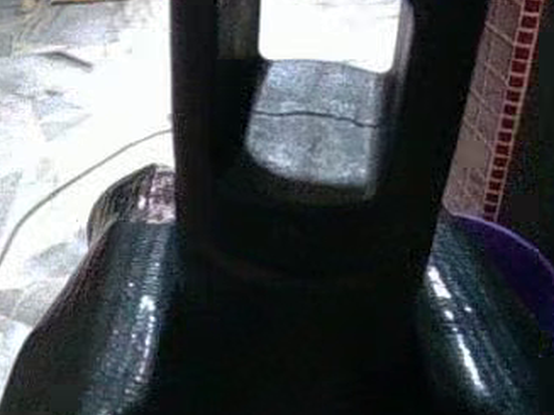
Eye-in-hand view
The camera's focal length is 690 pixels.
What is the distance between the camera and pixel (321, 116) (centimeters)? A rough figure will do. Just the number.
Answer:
7
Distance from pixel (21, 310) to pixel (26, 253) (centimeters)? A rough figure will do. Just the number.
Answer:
15
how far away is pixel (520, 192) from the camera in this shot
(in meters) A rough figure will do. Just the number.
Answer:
0.94
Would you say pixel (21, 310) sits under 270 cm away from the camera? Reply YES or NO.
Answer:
YES.
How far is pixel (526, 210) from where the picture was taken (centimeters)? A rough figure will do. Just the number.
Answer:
95
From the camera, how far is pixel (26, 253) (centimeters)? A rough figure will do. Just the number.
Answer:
129
